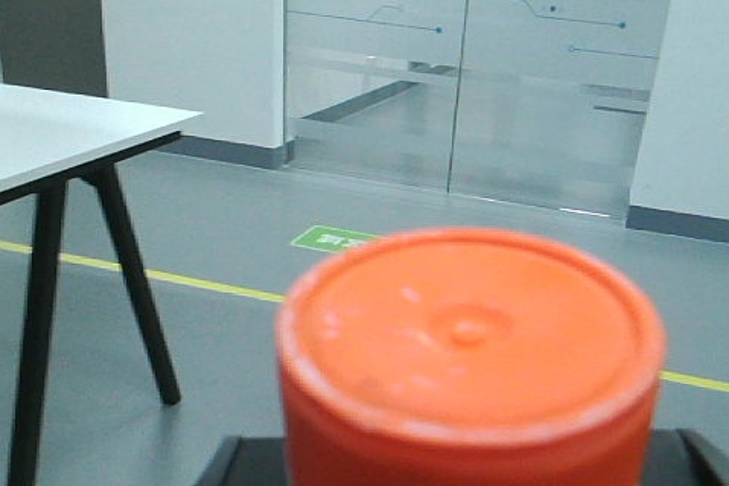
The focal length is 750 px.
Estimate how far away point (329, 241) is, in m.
2.965
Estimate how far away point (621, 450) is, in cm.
7.6
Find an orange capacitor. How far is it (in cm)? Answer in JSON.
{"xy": [474, 441], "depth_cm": 7.0}
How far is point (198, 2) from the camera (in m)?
3.587
